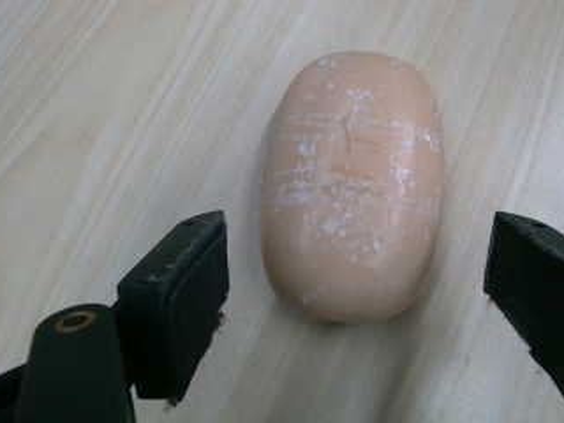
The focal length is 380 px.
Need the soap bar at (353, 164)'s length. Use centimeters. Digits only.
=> 8.9
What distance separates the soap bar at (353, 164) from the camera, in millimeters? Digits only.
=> 116
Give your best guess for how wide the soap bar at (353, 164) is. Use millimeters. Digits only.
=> 56
